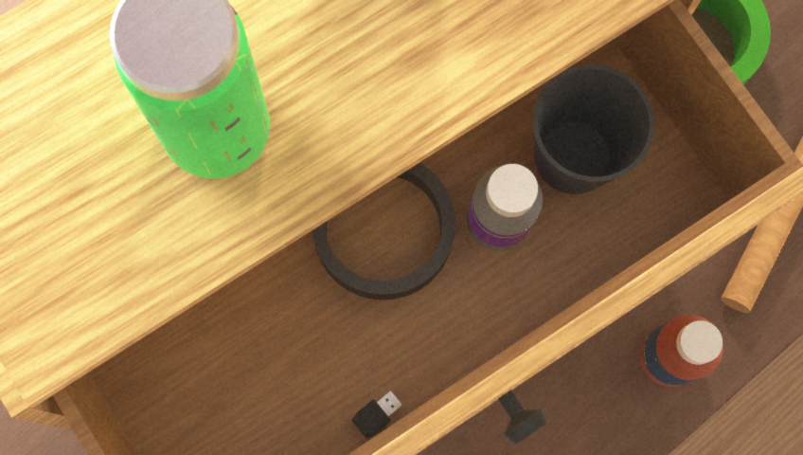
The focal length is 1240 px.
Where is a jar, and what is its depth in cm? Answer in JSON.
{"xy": [193, 81], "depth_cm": 53.5}
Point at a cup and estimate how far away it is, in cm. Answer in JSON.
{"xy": [590, 128], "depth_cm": 83.9}
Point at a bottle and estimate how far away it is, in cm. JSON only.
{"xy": [682, 351], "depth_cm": 88.0}
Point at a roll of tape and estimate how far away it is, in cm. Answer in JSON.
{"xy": [414, 279], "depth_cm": 79.4}
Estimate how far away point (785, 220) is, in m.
0.974
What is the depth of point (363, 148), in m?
0.684
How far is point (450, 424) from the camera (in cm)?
66.5
